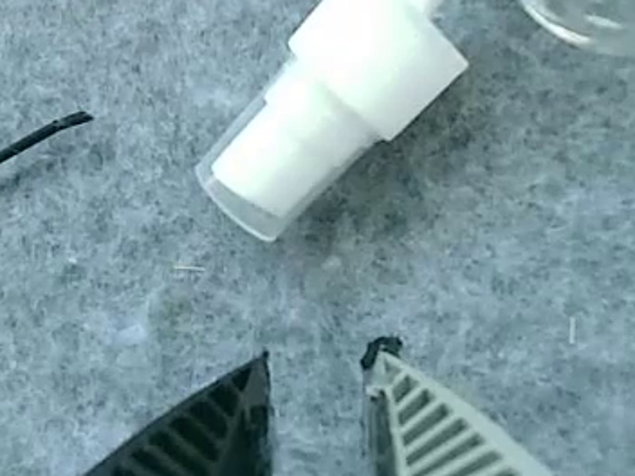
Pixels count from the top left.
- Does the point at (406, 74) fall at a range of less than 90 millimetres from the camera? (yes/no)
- No
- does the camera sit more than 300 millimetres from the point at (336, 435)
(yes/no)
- No
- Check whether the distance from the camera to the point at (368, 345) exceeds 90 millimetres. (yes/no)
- Yes
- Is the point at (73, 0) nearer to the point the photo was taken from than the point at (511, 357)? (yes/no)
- No
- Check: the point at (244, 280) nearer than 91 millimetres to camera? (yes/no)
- No
